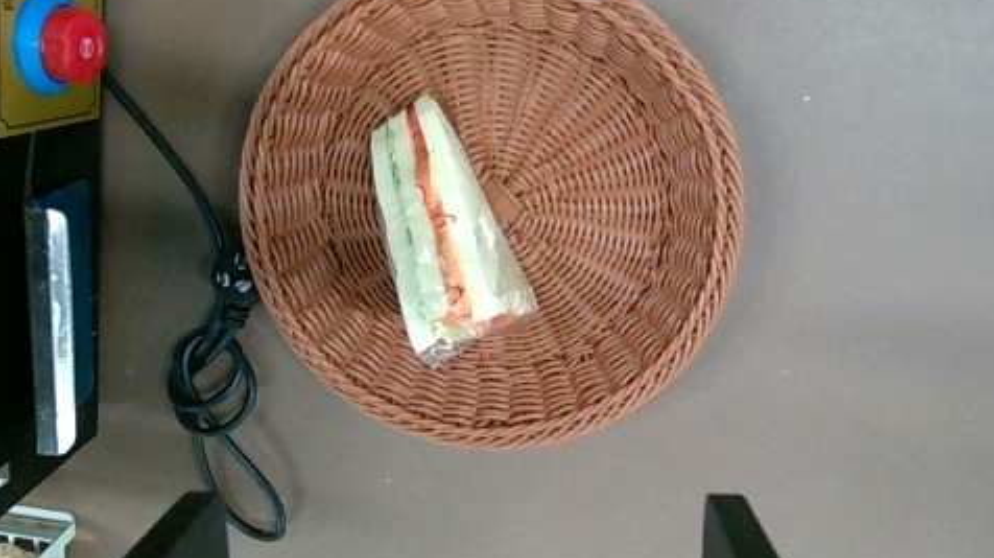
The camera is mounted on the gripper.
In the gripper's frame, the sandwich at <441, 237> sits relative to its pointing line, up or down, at 0.013 metres up.
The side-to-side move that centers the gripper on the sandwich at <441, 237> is 0.034 metres left.
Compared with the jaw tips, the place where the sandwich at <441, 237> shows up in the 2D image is higher.
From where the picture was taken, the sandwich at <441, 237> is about 0.428 metres away.
